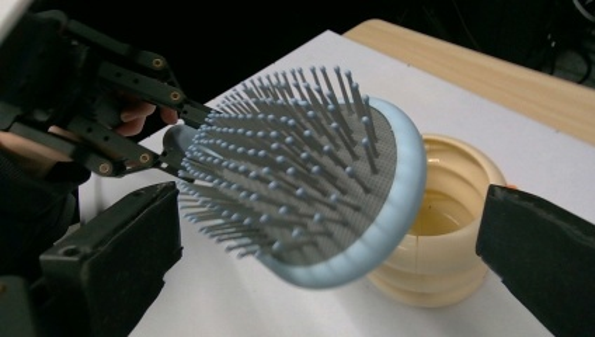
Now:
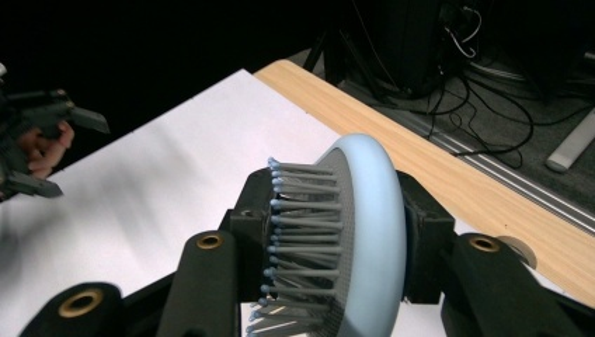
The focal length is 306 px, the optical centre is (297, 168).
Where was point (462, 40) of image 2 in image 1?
[584, 1]
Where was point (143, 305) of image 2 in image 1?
on the gripper
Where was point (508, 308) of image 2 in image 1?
on the gripper
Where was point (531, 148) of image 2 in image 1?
out of view
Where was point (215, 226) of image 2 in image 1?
hidden
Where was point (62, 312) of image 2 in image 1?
on the gripper
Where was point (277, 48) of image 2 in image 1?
hidden
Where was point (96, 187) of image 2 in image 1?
hidden
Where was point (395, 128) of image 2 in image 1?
[531, 77]
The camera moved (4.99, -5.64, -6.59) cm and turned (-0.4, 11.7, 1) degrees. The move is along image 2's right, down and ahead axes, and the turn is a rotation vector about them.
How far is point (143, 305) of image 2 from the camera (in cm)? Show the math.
Same point in image 1: it moves with the camera, so can't triangulate
Estimated depth ≈ 6.2 cm
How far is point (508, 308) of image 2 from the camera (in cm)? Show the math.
Same point in image 1: it moves with the camera, so can't triangulate
Estimated depth ≈ 4.9 cm
